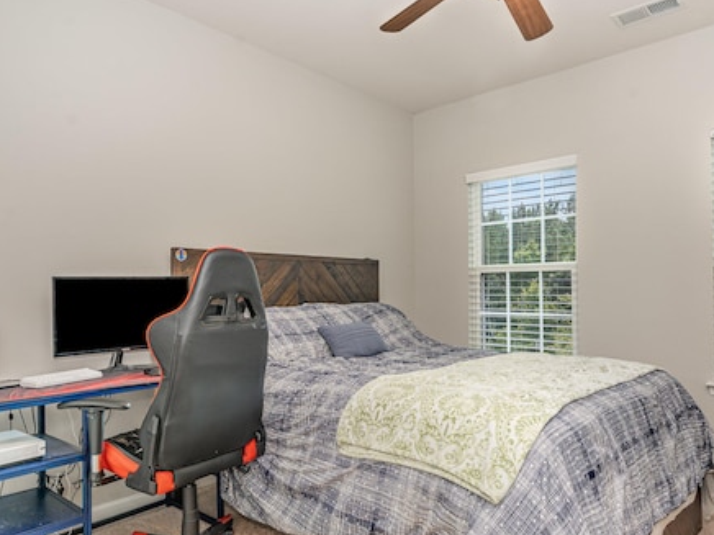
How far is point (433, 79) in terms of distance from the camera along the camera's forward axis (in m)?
4.11

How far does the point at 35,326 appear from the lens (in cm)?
264

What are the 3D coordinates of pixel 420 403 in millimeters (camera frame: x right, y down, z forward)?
(235, 500, 1973)

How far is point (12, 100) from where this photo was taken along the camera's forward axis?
8.62 feet

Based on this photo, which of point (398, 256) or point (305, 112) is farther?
point (398, 256)

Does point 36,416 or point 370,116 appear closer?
point 36,416

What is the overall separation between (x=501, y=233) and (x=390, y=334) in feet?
4.55

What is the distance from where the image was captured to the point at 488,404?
1.82 meters

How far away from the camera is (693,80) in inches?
130

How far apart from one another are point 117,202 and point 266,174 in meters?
1.03

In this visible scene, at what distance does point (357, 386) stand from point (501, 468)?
0.78 m

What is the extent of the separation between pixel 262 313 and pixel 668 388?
1799 mm

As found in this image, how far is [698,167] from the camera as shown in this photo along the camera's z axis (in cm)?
327

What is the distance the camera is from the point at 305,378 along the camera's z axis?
2525 mm

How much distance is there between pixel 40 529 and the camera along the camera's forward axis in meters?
2.05

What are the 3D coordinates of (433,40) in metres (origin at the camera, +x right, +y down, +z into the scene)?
(0.49, -1.44, 3.48)

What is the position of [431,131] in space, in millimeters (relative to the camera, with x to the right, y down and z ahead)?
(661, -1180, 4761)

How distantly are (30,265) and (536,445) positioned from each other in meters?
2.37

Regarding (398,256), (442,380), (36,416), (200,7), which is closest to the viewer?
(442,380)

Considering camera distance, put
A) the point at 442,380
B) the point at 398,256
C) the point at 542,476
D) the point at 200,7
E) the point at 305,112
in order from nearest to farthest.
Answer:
the point at 542,476 → the point at 442,380 → the point at 200,7 → the point at 305,112 → the point at 398,256

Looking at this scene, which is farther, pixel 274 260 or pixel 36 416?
pixel 274 260

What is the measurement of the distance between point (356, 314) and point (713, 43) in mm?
2764

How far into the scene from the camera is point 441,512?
1.77 meters
